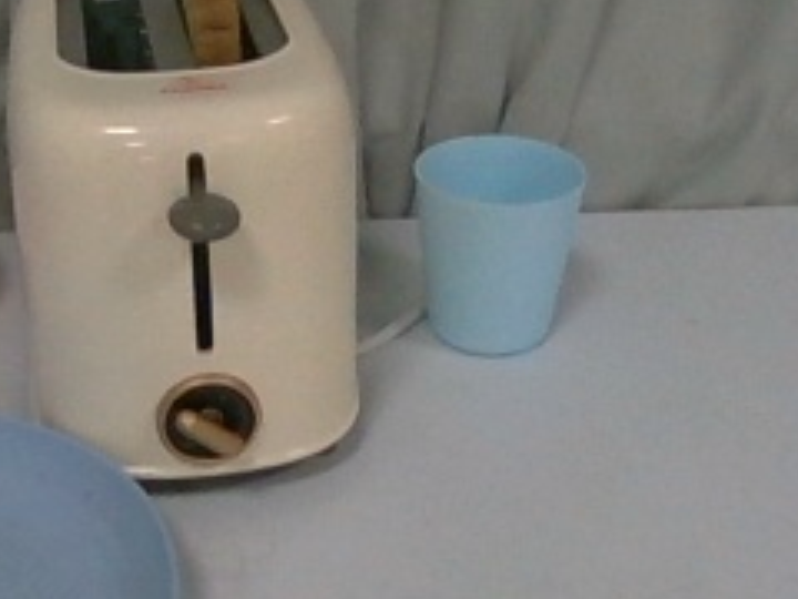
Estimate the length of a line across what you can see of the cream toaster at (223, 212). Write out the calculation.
Actual size ≈ 12.7 cm
Edges: (19, 223), (358, 205)
Apparent size = √((358 − 19)² + (223 − 205)²) = 339 px
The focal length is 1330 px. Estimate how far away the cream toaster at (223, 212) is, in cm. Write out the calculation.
Distance = focal length × actual size ÷ apparent size = 1330 × 12.7 ÷ 339 = 49.8 cm
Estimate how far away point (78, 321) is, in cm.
49.6
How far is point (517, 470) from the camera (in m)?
0.543
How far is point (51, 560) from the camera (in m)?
0.494
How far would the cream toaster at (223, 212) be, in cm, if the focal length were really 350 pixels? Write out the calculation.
Distance = focal length × actual size ÷ apparent size = 350 × 12.7 ÷ 339 = 13.1 cm
